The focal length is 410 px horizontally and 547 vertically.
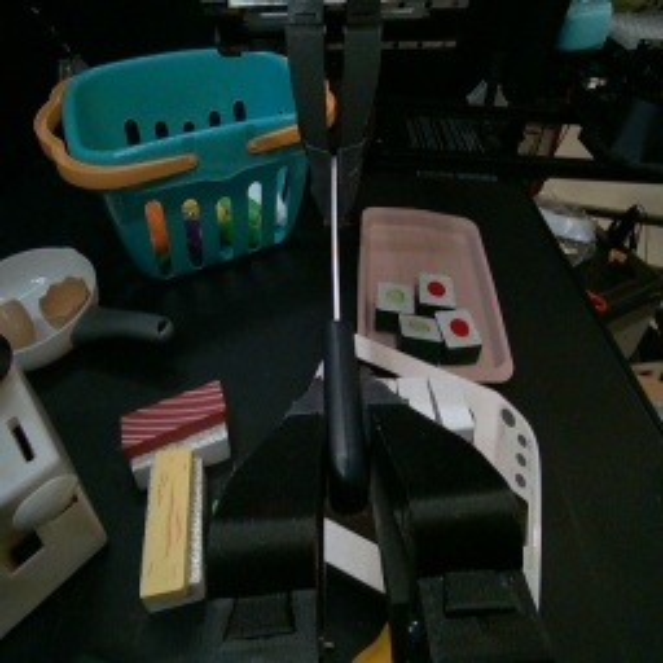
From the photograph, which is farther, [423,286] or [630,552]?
[423,286]

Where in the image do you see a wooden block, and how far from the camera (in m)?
[177, 521], 0.236 m

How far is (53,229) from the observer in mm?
435

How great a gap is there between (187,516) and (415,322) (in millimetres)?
219

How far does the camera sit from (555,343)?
15.19 inches

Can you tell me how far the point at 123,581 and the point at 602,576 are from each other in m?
0.309

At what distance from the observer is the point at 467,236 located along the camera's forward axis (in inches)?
18.55

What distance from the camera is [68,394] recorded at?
31.8 cm

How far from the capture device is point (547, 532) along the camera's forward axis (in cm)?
28.3

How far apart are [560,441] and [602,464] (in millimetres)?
31

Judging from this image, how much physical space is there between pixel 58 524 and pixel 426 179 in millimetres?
482

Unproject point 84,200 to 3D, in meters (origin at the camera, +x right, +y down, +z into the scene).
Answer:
(-0.288, -0.116, 0.466)

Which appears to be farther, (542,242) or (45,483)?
(542,242)

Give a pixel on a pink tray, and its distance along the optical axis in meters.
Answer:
(493, 350), 0.373 meters

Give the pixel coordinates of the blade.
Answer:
(335, 236)

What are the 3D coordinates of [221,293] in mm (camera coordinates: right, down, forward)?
(-108, -29, 392)

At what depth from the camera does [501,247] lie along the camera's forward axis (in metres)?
0.466

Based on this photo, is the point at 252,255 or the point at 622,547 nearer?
the point at 622,547

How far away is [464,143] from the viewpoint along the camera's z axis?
60.4 centimetres

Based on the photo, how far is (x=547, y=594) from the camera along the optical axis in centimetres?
26.0
